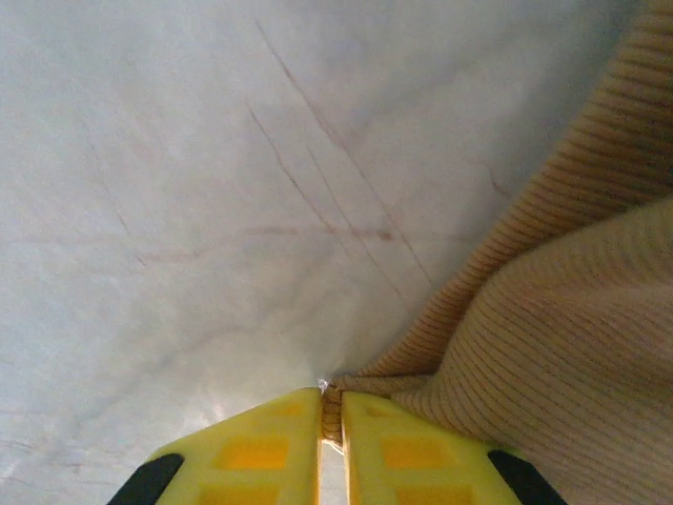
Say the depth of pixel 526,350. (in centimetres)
Around 6.5 cm
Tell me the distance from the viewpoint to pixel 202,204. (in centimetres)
Around 7.0 cm
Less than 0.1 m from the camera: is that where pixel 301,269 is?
Yes
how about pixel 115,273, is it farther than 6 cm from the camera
Yes
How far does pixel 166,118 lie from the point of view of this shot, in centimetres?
Around 6.3 cm
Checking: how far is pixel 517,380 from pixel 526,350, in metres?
Around 0.005 m
